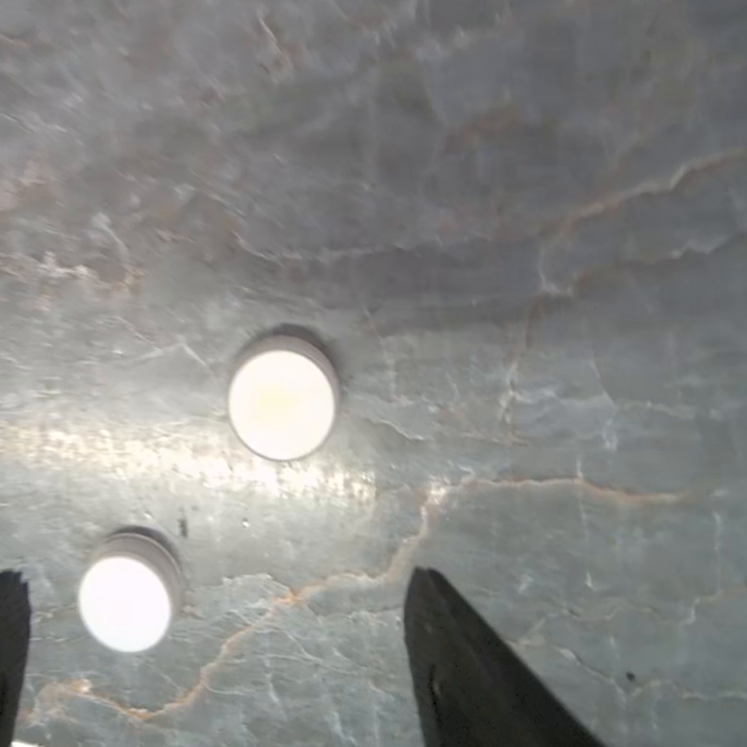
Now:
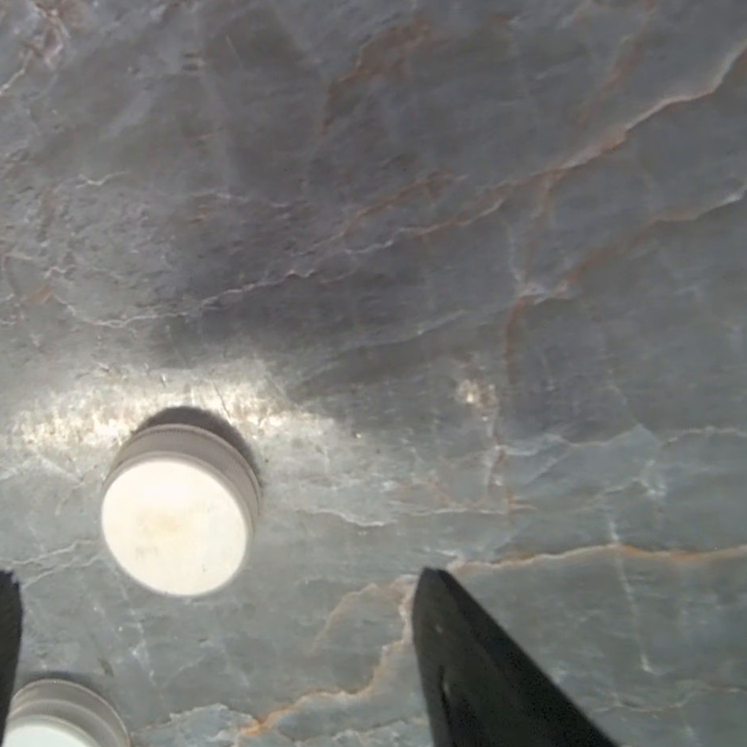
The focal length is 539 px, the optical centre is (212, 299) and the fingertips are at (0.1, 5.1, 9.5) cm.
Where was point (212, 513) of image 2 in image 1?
[312, 399]
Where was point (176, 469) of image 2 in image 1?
[297, 359]
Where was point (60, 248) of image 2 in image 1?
[246, 198]
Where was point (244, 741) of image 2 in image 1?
[277, 611]
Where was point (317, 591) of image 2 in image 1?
[364, 485]
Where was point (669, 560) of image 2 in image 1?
[613, 497]
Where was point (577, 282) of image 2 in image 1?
[578, 288]
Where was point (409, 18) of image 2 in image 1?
[503, 107]
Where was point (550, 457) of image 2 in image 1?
[545, 407]
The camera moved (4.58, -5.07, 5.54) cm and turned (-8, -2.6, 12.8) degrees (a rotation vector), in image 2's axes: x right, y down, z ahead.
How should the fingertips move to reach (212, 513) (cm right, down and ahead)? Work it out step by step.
Same point in image 1: (312, 399)
Lens distortion: small
With the camera's turn undone = (312, 399) rotated by (8, 2.6, -12.8) degrees = (347, 297)
Parallax in y = 297 − 513 = -216 px
Pixels from centre = 297 − 299 = -2 px
Depth = (focal length × move down − pixels from centre × move ahead) ÷ parallax = (539 × (-5.07) − (-2) × 5.54) ÷ (-216) = (-2732.73 − (-11.08)) ÷ (-216) = -2721.65 ÷ (-216) = 12.6 cm
Right of the camera ≈ 0.0 cm
Down from the camera ≈ 4.7 cm
From the fingertips = (right, down, depth) − fingertips = (0.0, 4.7, 12.6) − (0.1, 5.1, 9.5) = (-0.1, -0.4, 3.1) cm
Between the fingers? no
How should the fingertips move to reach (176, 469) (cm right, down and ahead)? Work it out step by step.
Same point in image 1: (297, 359)
Lens distortion: small
With the camera's turn undone = (297, 359) rotated by (8, 2.6, -12.8) degrees = (325, 261)
Parallax in y = 261 − 469 = -208 px
Pixels from centre = 261 − 299 = -38 px
Depth = (focal length × move down − pixels from centre × move ahead) ÷ parallax = (539 × (-5.07) − (-38) × 5.54) ÷ (-208) = (-2732.73 − (-210.52)) ÷ (-208) = -2522.21 ÷ (-208) = 12.1 cm
Right of the camera ≈ -0.8 cm
Down from the camera ≈ 3.5 cm
From the fingertips = (right, down, depth) − fingertips = (-0.8, 3.5, 12.1) − (0.1, 5.1, 9.5) = (-0.9, -1.6, 2.6) cm
Between the fingers? no
